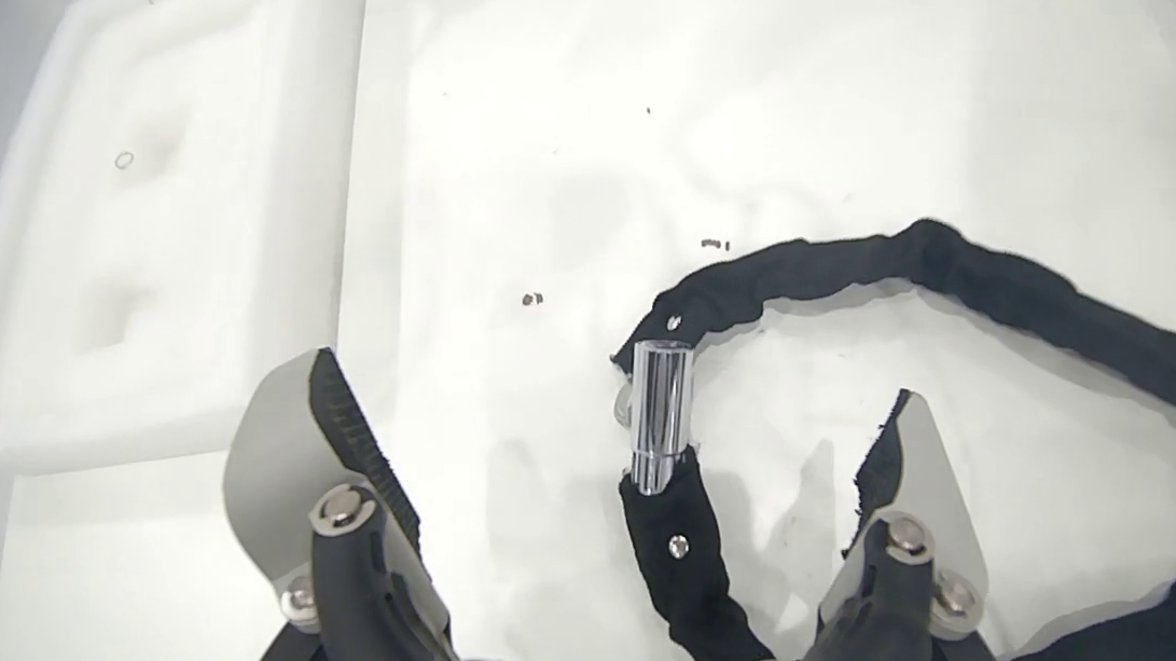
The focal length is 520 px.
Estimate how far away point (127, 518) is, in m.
0.22
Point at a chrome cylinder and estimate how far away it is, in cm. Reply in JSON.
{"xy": [662, 373], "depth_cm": 16.3}
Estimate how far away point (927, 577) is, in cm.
7.9
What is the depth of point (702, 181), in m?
0.23
